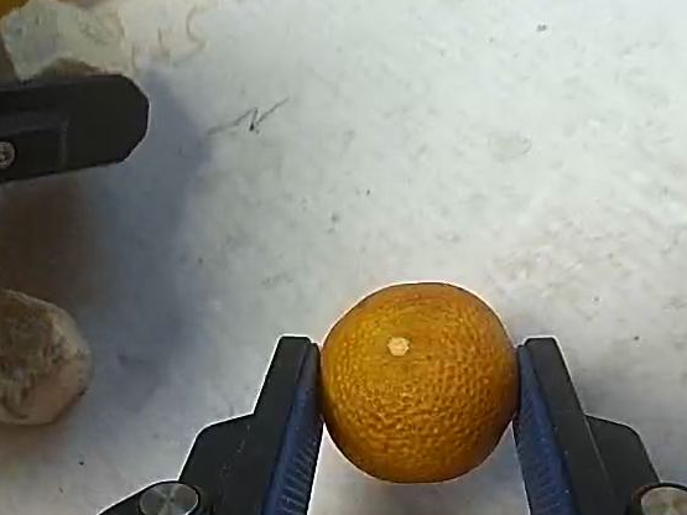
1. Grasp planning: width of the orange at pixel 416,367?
2.9cm.
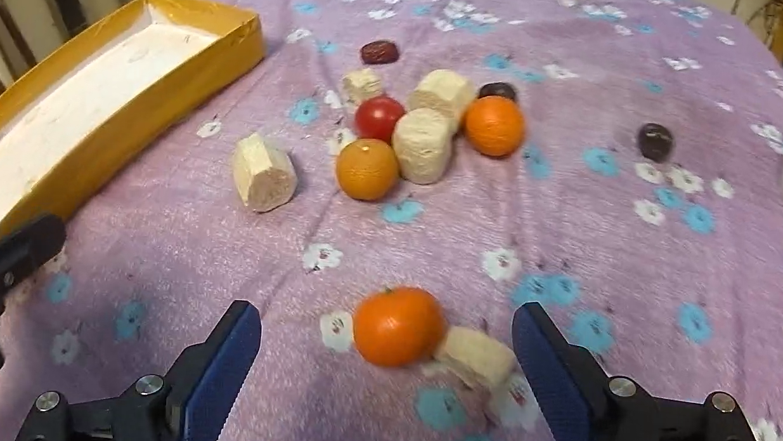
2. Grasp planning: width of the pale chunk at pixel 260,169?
3.2cm.
